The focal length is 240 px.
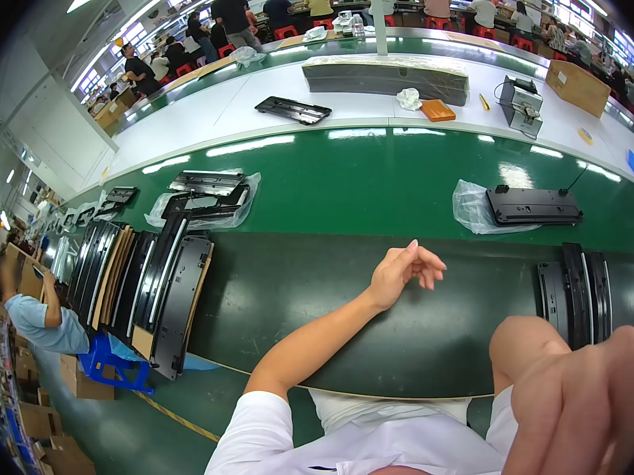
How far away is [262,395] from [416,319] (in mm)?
310

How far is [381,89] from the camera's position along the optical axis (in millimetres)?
770

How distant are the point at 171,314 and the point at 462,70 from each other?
1161 mm

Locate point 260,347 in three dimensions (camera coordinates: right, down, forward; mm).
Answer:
(-121, 231, 468)

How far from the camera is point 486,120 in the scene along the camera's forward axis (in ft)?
2.067

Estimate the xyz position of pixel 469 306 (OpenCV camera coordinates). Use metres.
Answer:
(0.305, 0.135, 0.405)

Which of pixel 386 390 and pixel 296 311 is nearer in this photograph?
pixel 386 390

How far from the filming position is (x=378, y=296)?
0.351 meters

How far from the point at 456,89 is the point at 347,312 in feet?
2.684

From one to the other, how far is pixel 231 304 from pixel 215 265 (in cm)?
12.6

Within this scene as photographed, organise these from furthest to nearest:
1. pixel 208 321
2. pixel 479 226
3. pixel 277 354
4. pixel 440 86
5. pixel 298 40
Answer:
pixel 298 40
pixel 440 86
pixel 208 321
pixel 479 226
pixel 277 354

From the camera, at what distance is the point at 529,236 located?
0.428 m

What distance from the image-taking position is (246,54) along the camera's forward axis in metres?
1.273

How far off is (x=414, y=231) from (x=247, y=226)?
0.423m

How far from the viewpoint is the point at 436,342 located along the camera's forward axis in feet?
1.276

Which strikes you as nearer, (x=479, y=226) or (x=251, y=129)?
(x=479, y=226)

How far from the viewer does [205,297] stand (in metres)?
0.569

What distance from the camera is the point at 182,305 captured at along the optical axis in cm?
49.2

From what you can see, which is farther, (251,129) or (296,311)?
(251,129)

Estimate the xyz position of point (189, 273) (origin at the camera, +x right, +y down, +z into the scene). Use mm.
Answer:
(-307, 84, 525)

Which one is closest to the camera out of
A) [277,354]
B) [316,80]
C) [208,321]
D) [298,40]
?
[277,354]

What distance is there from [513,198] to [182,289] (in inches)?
33.44

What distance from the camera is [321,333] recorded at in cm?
36.6
